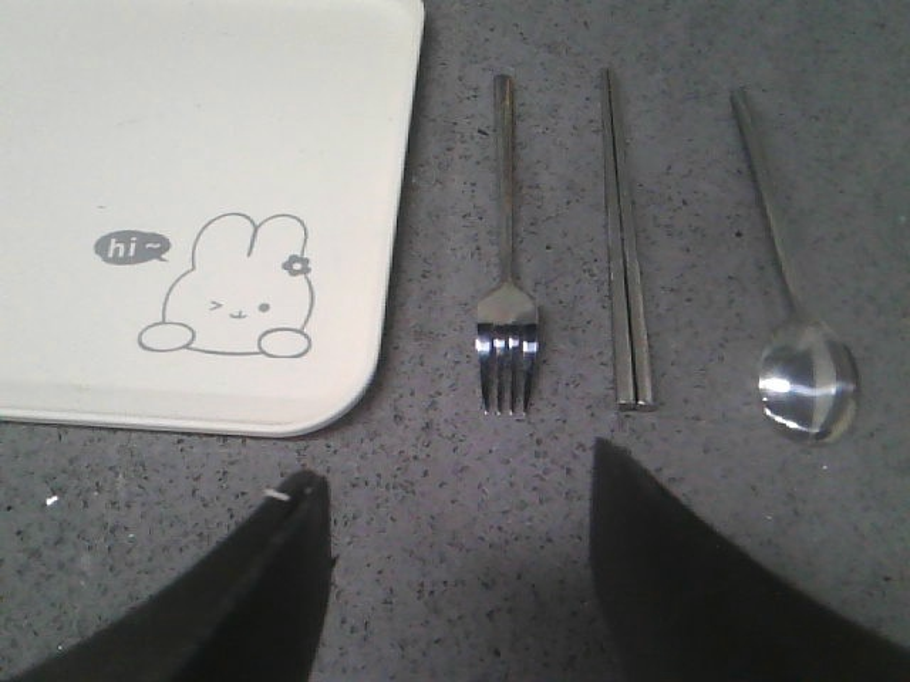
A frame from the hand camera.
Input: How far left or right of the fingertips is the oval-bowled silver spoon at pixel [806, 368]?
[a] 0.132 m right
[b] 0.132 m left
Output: a
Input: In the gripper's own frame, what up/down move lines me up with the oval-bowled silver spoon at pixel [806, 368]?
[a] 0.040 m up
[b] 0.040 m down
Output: b
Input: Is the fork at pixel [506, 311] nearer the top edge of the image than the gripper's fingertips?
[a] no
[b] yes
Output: b
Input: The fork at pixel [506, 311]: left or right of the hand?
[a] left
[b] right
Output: b
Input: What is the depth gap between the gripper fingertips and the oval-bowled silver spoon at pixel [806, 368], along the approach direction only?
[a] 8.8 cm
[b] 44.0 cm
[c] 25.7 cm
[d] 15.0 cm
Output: d
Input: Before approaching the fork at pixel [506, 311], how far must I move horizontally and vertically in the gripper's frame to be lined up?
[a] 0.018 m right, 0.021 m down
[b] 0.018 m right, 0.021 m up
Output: a
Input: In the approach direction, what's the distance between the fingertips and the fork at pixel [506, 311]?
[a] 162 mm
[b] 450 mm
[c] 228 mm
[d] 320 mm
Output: a
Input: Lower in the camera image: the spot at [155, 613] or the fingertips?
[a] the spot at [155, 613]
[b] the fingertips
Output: a
